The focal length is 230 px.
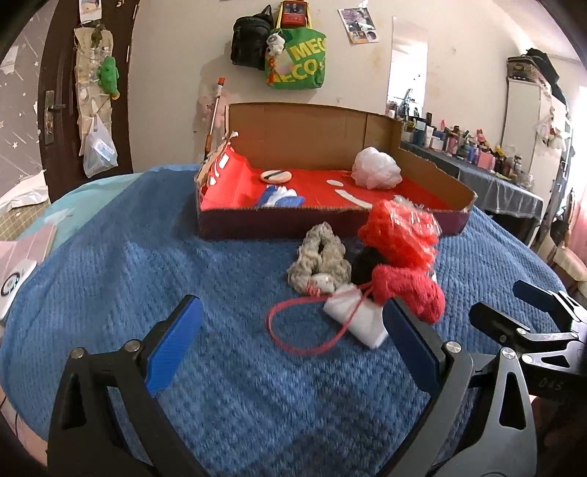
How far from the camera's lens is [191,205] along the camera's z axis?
0.285 metres

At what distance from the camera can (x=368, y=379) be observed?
110mm

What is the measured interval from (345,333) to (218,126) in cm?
128.7

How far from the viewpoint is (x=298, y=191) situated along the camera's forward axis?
33.9 cm

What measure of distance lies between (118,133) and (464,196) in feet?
5.447

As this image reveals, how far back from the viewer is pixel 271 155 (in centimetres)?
42.8

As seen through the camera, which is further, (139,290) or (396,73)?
(396,73)

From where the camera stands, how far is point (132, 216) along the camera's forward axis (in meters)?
0.249

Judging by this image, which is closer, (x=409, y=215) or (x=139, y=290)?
(x=139, y=290)

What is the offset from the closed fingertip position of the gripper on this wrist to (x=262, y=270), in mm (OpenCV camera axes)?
(-24, -4, 61)

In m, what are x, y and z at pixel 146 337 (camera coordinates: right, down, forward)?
(-0.055, 0.040, 0.067)

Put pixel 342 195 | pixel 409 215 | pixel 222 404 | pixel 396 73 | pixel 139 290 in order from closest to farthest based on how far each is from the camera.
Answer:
pixel 222 404
pixel 139 290
pixel 409 215
pixel 342 195
pixel 396 73

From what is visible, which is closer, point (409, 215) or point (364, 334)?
point (364, 334)

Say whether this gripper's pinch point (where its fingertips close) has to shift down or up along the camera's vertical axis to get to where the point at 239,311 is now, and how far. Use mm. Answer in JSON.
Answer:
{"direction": "down", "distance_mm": 20}

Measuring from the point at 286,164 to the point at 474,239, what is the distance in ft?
1.222

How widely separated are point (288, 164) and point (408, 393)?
1.397 feet

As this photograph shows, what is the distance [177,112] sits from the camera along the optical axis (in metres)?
1.136

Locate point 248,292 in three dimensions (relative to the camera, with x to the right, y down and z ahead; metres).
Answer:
(-0.033, 0.044, 0.169)

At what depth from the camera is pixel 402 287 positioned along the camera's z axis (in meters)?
0.136

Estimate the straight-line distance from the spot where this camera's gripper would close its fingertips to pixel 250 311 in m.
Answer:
0.042

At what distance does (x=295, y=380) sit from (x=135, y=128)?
1.682 meters

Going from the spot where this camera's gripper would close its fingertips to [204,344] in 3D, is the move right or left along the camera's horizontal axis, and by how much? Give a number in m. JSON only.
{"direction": "left", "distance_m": 0.055}

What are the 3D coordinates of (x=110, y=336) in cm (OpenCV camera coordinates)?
(-12.2, 6.9, 10.5)

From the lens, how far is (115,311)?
121 millimetres

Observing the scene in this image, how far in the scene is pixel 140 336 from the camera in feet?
0.380

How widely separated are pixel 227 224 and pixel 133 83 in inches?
62.43

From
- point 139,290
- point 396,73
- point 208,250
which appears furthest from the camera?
point 396,73
